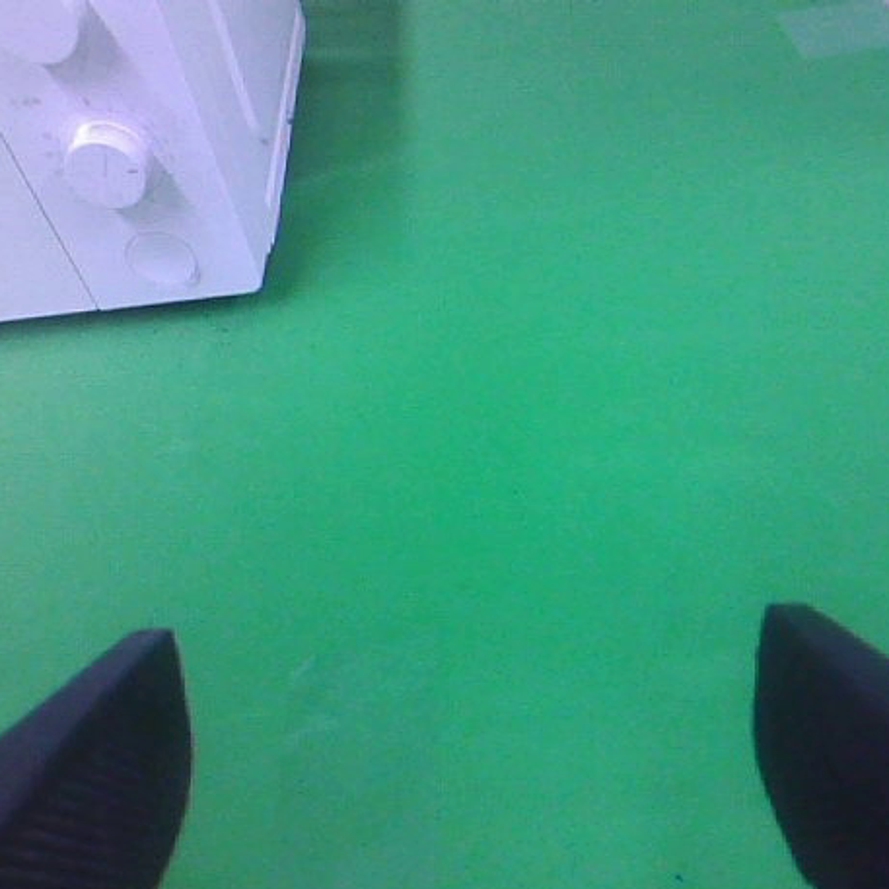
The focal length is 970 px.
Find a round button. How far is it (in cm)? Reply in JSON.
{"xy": [109, 156], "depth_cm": 44.8}
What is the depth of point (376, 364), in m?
0.508
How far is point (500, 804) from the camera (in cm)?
35.2
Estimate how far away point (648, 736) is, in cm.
36.5
